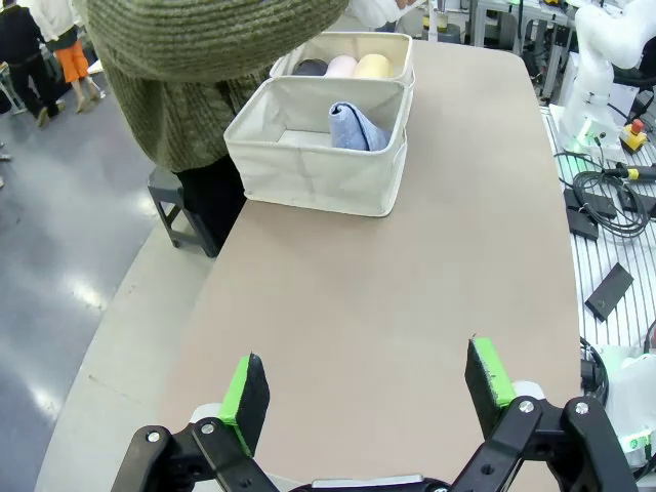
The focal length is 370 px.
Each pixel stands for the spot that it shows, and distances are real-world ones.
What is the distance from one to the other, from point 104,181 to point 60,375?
139.3 centimetres

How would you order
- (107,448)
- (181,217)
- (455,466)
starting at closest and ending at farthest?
(455,466), (107,448), (181,217)

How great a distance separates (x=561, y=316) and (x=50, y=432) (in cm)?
197.6

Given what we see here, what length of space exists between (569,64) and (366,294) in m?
2.450

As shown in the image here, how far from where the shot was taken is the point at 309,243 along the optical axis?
1.992ft

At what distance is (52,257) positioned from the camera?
1.890 metres

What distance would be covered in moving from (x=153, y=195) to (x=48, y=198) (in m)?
1.553

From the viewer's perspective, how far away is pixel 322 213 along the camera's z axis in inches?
25.24

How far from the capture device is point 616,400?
460 millimetres

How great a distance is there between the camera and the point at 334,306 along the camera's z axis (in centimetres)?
53.7

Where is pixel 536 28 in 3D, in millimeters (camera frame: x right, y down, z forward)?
(1762, -1854, 2359)

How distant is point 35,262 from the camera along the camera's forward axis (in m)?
1.888

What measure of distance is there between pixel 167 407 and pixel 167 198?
120.6 centimetres

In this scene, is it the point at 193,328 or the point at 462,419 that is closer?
the point at 462,419

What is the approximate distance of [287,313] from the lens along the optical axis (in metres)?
0.540

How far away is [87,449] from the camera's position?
1191mm

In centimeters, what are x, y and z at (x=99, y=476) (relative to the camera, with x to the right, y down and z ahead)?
(-93.3, 93.4, 112.3)

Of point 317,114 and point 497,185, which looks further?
point 317,114

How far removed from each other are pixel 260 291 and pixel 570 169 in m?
0.859

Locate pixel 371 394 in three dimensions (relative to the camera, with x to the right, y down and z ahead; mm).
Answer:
(59, 188, 458)

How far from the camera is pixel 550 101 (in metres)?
2.320

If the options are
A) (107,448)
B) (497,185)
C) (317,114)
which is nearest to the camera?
(497,185)
